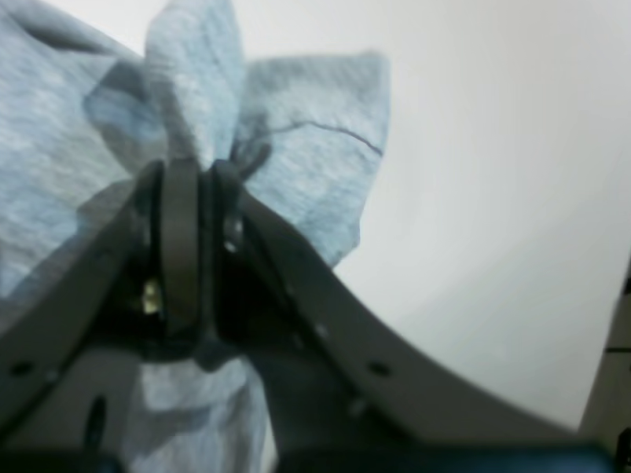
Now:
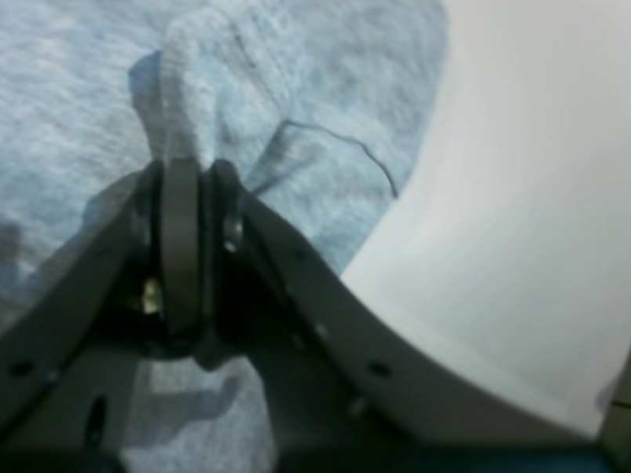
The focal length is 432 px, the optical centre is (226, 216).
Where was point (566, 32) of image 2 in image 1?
[500, 134]
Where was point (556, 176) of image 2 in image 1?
[498, 262]
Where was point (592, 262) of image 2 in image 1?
[538, 339]
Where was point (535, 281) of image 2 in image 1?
[482, 361]
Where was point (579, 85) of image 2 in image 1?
[515, 179]
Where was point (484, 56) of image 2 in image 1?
[422, 161]
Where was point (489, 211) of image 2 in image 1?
[434, 300]
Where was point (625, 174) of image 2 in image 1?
[565, 255]
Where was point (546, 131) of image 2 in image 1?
[485, 223]
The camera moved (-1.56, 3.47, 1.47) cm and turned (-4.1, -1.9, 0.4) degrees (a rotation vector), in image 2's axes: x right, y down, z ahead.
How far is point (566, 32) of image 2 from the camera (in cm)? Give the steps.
In image 1: (500, 134)
Lens distortion: small
With the camera's turn undone = (500, 134) rotated by (4.1, 1.9, -0.4) degrees = (525, 97)
Parallax in y = 97 - 32 = 65 px
Pixels from centre = 97 - 216 = -119 px
Depth = (focal length * move down - pixels from centre * move ahead) / parallax = (432 * 3.47 - (-119) * 1.47) / 65 = (1499.04 - (-174.93)) / 65 = 1673.97 / 65 = 25.8 cm
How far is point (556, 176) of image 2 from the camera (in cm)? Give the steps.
In image 1: (498, 262)
Lens distortion: small
With the camera's turn undone = (498, 262) rotated by (4.1, 1.9, -0.4) degrees = (517, 230)
Parallax in y = 230 - 176 = 54 px
Pixels from centre = 230 - 216 = 14 px
Depth = (focal length * move down - pixels from centre * move ahead) / parallax = (432 * 3.47 - 14 * 1.47) / 54 = (1499.04 - 20.58) / 54 = 1478.46 / 54 = 27.4 cm
